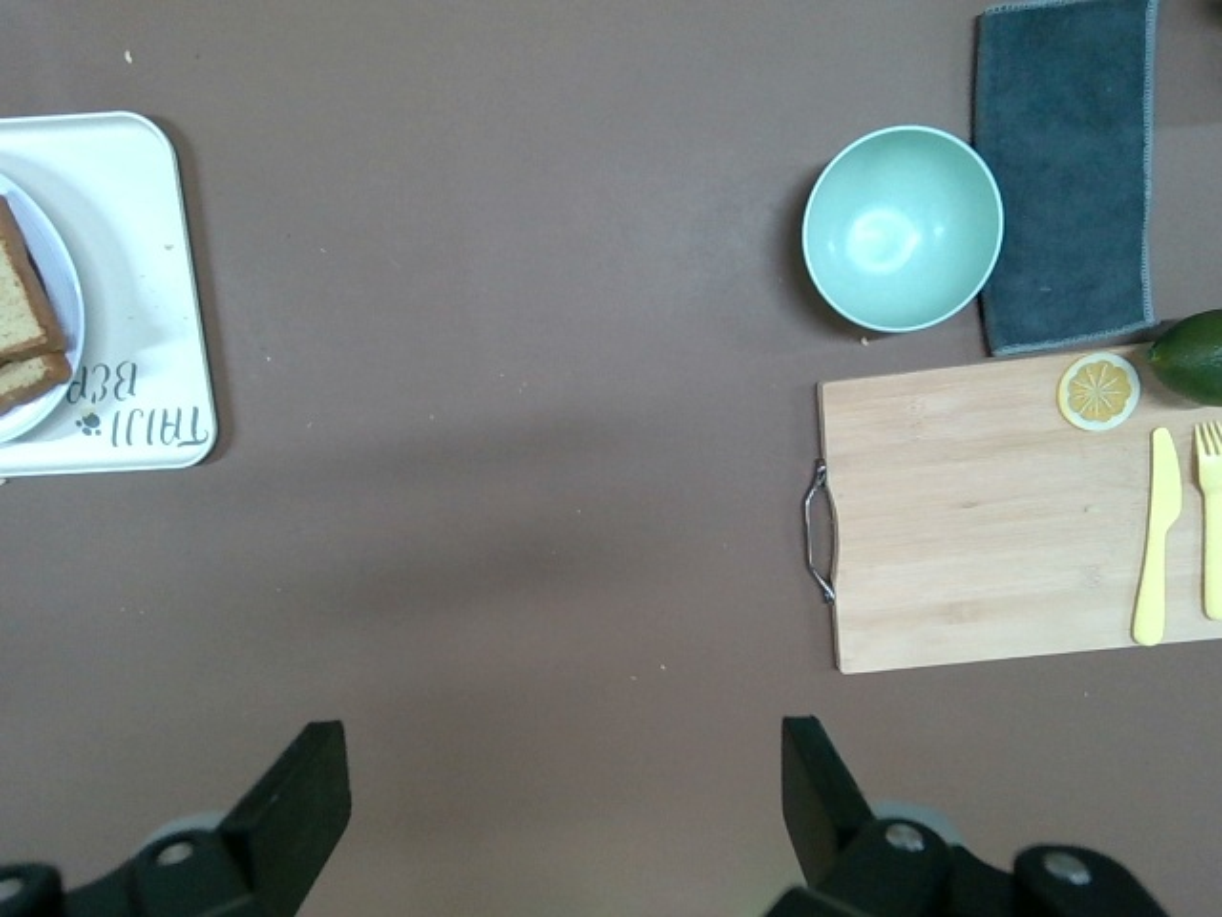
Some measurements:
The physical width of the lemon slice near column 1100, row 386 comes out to 0.06 m.
